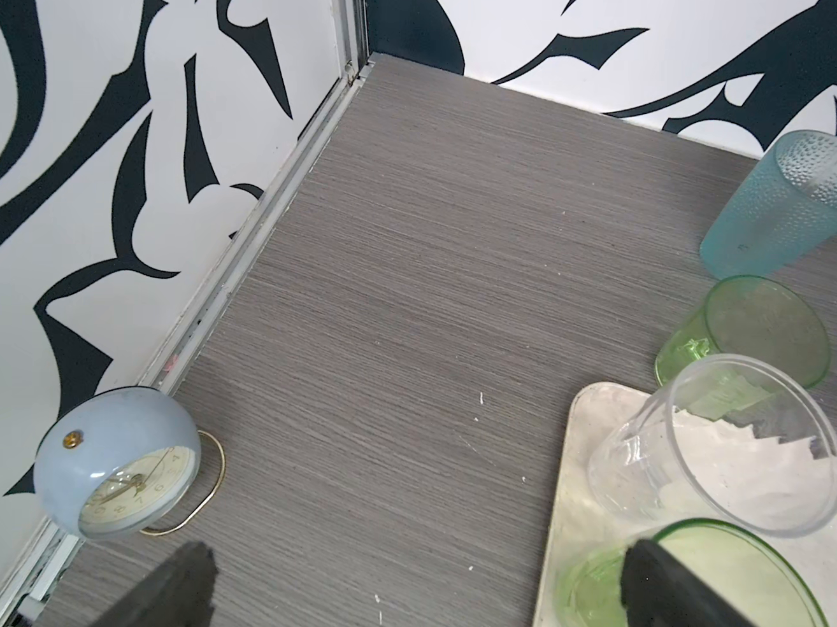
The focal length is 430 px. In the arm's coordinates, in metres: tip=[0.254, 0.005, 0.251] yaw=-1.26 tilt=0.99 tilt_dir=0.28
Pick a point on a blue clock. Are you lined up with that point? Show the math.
Blue clock: at (118, 461)
Where the gripper would land if lowered straight down: (398, 579)
Gap right in the image ≈ -0.164 m
Gap up in the image ≈ 0.055 m
Image right, in the arm's axes = (cos(yaw), sin(yaw)) = (cos(-1.26), sin(-1.26)) = (0.306, -0.952)
Image up, in the arm's axes = (-sin(yaw), cos(yaw)) = (0.952, 0.306)
Move = gap right × image right + gap up × image up = -0.164 × (0.306, -0.952) + 0.055 × (0.952, 0.306) = (0.002, 0.173) m
Target = tip + move = (0.254, 0.005) + (0.002, 0.173) = (0.256, 0.178) m
Distance to move = √(0.002² + 0.173²) = 0.173 m
Lined up (within 0.02 m)? 0.173 ≥ 0.02, so no
